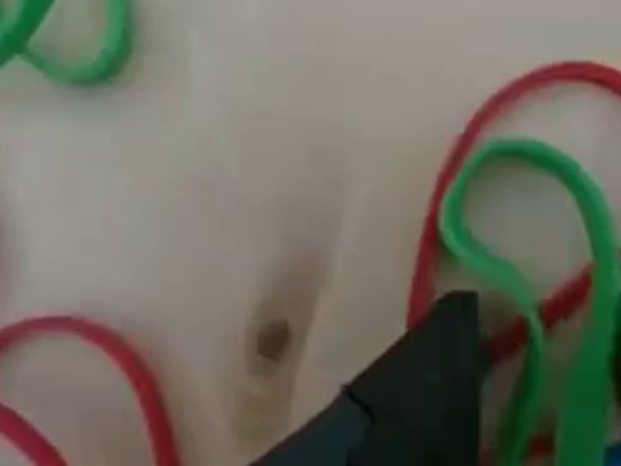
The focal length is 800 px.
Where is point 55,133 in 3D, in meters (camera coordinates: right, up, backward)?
(-0.033, 0.013, -0.114)

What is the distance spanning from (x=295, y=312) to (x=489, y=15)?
0.161 feet

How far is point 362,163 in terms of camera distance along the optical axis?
11.0 centimetres

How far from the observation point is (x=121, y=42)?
0.366ft

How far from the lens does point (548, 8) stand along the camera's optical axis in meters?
0.107

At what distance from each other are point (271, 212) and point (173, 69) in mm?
23

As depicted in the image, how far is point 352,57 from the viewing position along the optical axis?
4.33 inches

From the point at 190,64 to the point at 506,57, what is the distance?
43 mm

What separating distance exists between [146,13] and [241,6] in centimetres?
1.3

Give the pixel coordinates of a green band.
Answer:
(526, 207)

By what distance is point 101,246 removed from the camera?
113 millimetres

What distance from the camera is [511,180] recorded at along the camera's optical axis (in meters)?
0.108

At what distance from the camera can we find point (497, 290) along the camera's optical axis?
0.353 ft

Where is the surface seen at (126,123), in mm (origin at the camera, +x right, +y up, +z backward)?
(-24, 15, -113)

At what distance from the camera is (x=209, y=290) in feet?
0.367
